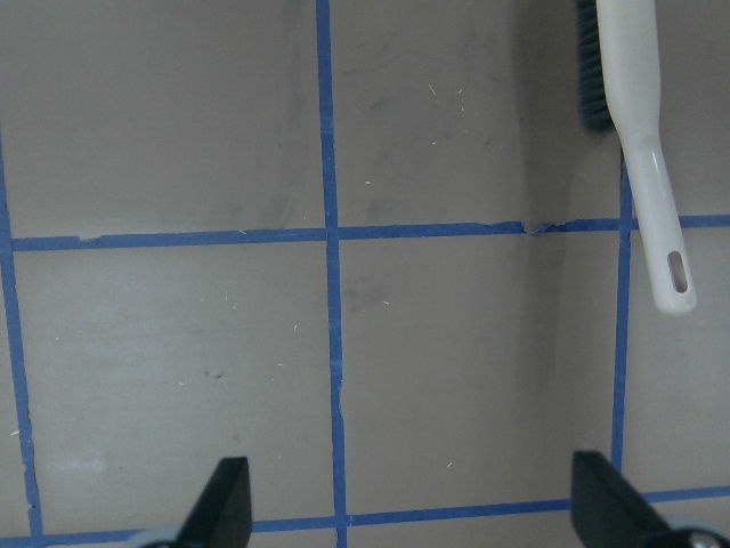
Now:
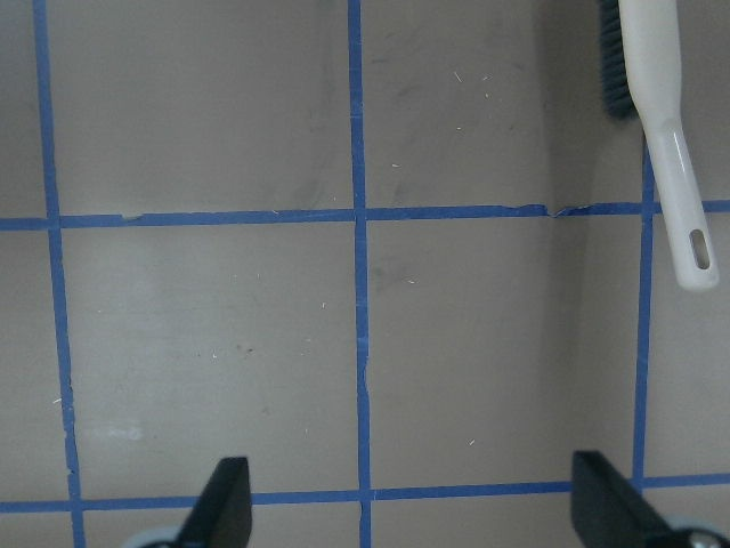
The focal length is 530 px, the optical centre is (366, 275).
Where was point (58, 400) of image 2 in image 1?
[16, 432]
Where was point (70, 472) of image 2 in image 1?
[30, 507]
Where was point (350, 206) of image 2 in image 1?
[322, 225]
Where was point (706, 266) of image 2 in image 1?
[684, 289]
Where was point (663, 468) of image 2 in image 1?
[641, 484]
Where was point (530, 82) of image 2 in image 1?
[507, 96]
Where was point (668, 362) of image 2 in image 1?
[647, 379]
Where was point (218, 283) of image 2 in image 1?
[183, 307]
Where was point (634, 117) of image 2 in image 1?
[612, 131]
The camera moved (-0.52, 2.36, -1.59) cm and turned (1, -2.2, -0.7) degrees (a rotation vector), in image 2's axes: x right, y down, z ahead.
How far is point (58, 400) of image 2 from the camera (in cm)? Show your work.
Match in image 1: (16, 432)
Lens distortion: small
With the camera's turn undone = (16, 432) rotated by (-1, 2.2, 0.7) degrees = (41, 434)
Shift in y = 434 - 400 = 34 px
Pixels from centre = 434 - 275 = 159 px
Depth = (focal length * move down - pixels from centre * move ahead) / shift = (530 * 2.36 - 159 * (-1.59)) / 34 = (1250.8 - (-252.81)) / 34 = 1503.61 / 34 = 44.2 cm
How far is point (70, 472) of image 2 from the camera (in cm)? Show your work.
Match in image 1: (30, 507)
Lens distortion: small
With the camera's turn undone = (30, 507) rotated by (-1, 2.2, 0.7) degrees = (53, 509)
Shift in y = 509 - 472 = 37 px
Pixels from centre = 509 - 275 = 234 px
Depth = (focal length * move down - pixels from centre * move ahead) / shift = (530 * 2.36 - 234 * (-1.59)) / 37 = (1250.8 - (-372.06)) / 37 = 1622.86 / 37 = 43.9 cm
